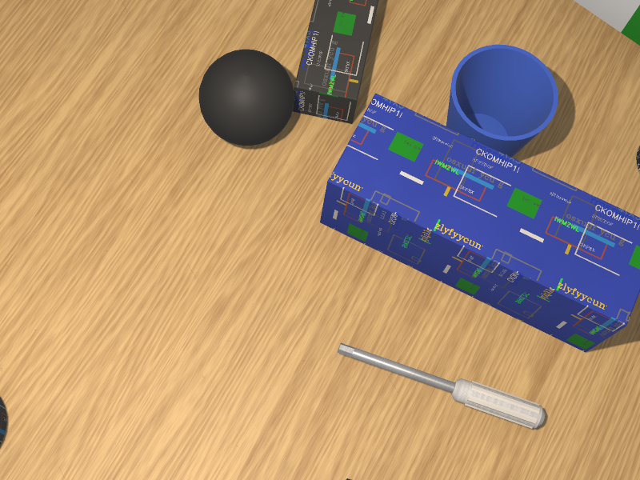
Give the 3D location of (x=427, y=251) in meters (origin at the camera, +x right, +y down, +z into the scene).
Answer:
(0.071, 0.008, 0.599)

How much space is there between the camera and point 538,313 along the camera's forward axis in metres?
0.602

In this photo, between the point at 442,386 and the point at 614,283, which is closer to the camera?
the point at 614,283

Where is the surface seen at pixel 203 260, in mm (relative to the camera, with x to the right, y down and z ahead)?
(-81, 14, 630)

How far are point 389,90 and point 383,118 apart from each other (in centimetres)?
9.9

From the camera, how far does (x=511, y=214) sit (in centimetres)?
57.4

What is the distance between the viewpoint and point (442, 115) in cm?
68.0

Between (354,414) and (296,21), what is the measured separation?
0.303 metres

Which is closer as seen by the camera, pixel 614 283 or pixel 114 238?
pixel 614 283

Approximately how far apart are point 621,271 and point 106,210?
0.347 meters

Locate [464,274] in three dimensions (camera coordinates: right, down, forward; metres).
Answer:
(0.096, 0.023, 0.603)

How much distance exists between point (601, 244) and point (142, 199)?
0.311 m

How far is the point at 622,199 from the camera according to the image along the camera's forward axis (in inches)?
26.23

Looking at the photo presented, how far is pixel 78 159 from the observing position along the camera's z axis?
649 mm

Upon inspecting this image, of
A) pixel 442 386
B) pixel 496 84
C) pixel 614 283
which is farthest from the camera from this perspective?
pixel 496 84

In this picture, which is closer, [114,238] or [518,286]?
[518,286]

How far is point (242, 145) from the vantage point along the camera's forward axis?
63.6cm

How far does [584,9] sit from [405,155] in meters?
0.243

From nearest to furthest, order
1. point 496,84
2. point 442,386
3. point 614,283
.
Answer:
point 614,283 → point 442,386 → point 496,84

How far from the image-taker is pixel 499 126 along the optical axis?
2.216 ft

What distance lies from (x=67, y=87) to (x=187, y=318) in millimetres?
197

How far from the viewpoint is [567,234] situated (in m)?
0.572

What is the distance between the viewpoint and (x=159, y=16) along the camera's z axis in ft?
2.273
